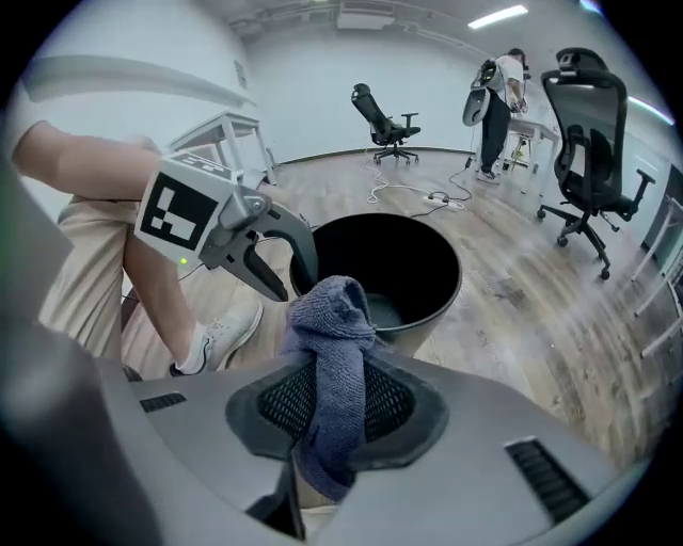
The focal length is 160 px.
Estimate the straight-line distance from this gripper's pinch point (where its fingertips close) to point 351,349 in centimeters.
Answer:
2.5

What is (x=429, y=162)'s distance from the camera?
1.872 meters

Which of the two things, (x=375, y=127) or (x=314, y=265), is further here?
(x=375, y=127)

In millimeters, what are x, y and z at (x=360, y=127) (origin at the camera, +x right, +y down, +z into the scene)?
(458, -2973, 2695)

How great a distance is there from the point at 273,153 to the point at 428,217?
3668mm

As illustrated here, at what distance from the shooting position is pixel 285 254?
0.665 meters

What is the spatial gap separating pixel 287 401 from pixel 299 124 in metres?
4.028

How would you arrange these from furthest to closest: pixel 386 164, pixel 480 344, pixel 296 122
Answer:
pixel 296 122
pixel 386 164
pixel 480 344

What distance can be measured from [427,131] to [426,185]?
319.8cm

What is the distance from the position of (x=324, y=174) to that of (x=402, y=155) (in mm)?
1184

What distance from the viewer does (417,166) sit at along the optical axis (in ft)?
5.503

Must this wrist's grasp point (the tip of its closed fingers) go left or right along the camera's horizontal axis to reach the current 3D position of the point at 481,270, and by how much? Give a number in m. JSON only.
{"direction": "right", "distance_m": 0.514}

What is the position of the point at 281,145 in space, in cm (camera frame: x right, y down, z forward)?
(-121.7, -267.0, 284.4)

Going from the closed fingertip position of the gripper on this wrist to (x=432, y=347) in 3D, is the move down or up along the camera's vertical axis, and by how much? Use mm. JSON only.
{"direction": "down", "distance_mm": 127}

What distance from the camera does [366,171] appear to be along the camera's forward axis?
1.645m

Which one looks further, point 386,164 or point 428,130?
point 428,130

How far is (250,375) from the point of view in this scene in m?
0.061

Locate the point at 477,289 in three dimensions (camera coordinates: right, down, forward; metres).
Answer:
(0.436, 0.061, 0.411)

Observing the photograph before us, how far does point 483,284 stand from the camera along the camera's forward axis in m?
0.420

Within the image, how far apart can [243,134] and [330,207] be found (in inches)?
49.90

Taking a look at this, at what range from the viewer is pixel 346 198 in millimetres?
1066

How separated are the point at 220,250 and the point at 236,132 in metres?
1.595

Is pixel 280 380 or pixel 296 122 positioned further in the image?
pixel 296 122

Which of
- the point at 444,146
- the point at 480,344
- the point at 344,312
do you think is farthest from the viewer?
the point at 444,146

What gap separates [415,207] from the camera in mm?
844

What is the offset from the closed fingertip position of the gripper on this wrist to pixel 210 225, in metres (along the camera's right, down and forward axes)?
(-0.097, -0.090, 0.003)

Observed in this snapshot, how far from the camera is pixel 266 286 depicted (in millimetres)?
190
